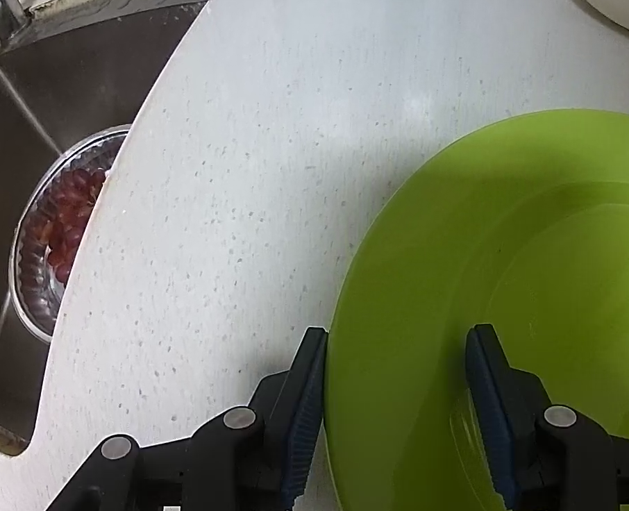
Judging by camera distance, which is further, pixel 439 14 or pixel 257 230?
pixel 439 14

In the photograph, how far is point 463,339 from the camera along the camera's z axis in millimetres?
117

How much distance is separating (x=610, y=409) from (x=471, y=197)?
0.284 feet

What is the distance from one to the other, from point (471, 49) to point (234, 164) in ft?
0.441

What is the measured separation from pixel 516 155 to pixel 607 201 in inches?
1.69

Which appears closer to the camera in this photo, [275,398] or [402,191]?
[275,398]

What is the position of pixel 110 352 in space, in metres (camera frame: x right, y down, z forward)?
(-0.082, 0.038, 0.153)

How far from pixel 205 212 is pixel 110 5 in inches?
12.06

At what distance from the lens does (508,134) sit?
5.56 inches

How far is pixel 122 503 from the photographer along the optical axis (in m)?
0.063

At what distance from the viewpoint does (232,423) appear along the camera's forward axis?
0.273ft

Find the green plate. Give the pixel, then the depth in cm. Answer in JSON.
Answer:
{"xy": [611, 258], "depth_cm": 12.7}

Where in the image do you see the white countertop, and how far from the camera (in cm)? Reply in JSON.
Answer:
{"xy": [264, 146], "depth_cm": 18.3}

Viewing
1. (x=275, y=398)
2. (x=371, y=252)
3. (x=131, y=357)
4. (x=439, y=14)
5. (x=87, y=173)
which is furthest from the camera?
(x=87, y=173)

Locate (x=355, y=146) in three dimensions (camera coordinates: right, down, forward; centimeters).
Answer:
(1.7, -4.6, 17.5)

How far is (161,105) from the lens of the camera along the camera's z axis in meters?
0.211

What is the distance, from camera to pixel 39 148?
17.90 inches

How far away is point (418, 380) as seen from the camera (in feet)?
0.358

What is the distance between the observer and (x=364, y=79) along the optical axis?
0.193m
